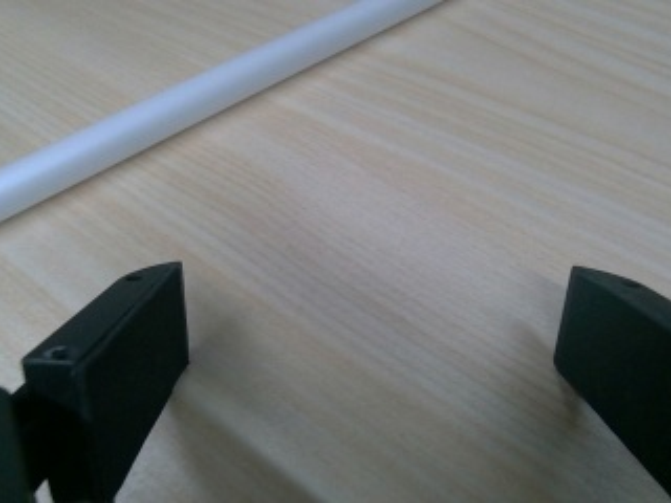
Query: What's the z-distance of the point at (426,476) from the camera? Reply in plain English.
Result: 3.5 inches from the camera.
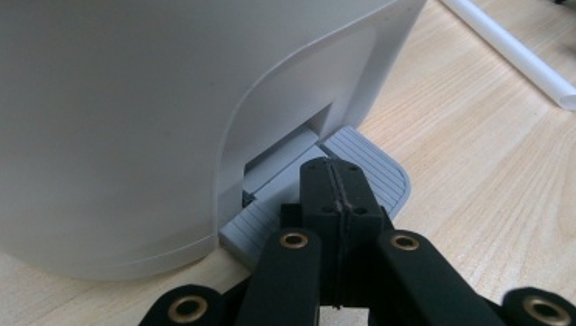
Query: What's the z-distance of the point at (409,114) from the camera? Reply in plain English.
Result: 6.6 inches from the camera.
